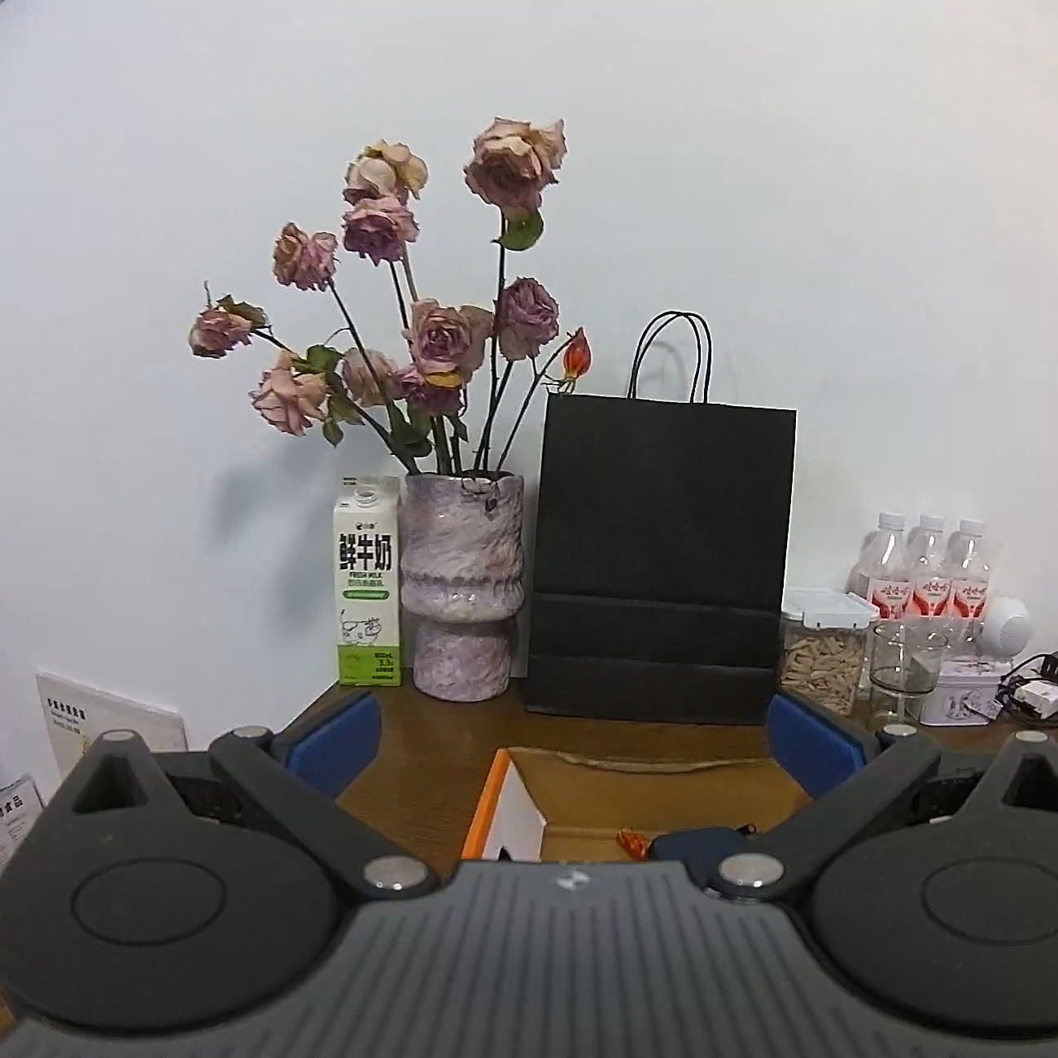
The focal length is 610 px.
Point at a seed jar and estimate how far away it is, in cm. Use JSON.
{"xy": [819, 651], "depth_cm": 60.4}
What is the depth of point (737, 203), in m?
0.64
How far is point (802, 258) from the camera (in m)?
0.65
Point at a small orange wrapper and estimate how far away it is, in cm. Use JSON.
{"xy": [630, 843], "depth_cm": 38.4}
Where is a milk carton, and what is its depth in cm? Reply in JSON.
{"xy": [369, 583], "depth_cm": 63.8}
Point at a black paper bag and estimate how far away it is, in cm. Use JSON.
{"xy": [662, 562], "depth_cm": 60.2}
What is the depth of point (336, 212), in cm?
67.2
